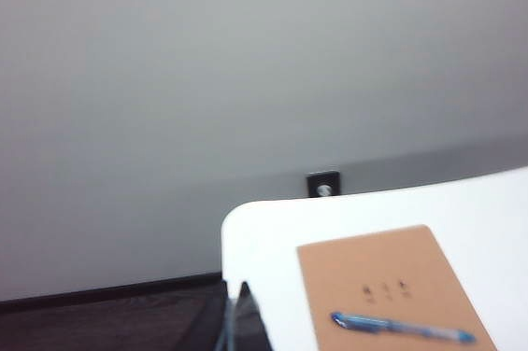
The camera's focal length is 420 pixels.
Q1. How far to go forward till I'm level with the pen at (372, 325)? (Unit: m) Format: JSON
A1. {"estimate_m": 0.240}

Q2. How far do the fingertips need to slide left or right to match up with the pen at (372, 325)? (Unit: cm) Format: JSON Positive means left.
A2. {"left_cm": -11.5}

